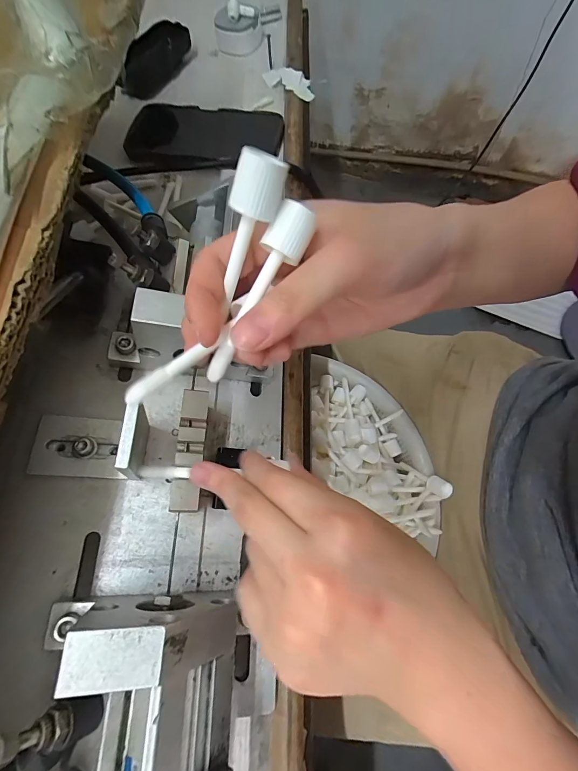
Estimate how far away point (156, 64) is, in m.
0.426
